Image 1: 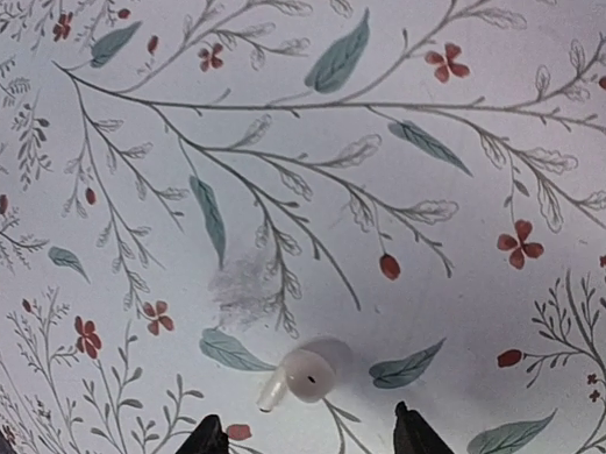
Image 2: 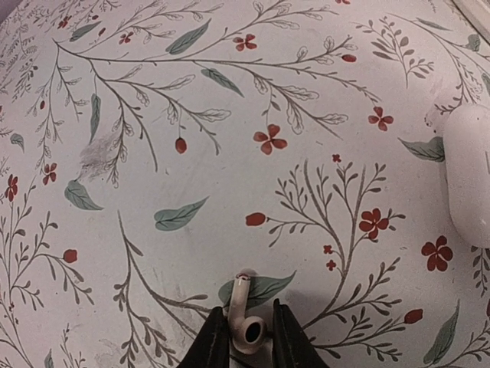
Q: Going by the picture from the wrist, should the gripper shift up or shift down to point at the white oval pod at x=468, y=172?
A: Up
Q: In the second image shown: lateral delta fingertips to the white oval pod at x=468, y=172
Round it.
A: Right by 9 centimeters
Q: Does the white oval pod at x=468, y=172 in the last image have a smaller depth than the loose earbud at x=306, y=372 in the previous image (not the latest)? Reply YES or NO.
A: YES
